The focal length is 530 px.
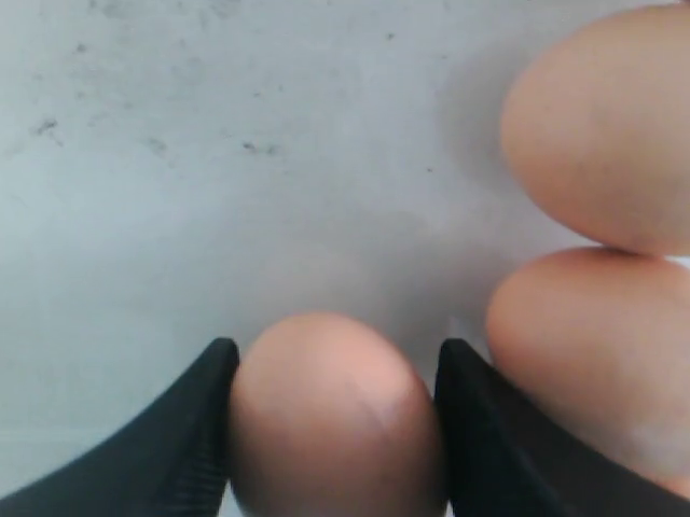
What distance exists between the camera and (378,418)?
9.0 centimetres

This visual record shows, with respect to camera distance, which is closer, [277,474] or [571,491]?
[571,491]

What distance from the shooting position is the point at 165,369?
0.13 meters

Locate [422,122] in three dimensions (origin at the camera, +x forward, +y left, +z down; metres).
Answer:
(0.115, -0.017, -0.025)

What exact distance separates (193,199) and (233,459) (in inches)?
2.15

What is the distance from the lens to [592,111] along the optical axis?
0.08 meters

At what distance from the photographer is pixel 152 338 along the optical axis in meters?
0.13

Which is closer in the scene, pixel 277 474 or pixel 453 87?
pixel 277 474

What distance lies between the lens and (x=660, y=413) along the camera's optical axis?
8.1cm

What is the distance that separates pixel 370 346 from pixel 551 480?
0.127 feet

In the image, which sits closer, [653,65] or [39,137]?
[653,65]

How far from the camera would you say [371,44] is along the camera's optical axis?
111mm

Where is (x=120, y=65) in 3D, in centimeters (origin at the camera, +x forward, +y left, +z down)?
(10.9, 4.5, -3.5)

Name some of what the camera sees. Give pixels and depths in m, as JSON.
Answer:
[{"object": "box floor", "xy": [216, 140], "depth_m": 0.114}]

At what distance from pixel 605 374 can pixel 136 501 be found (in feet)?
0.23

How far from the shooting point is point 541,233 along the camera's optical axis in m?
0.12

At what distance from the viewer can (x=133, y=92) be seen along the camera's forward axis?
111 mm

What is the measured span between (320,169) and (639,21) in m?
0.06
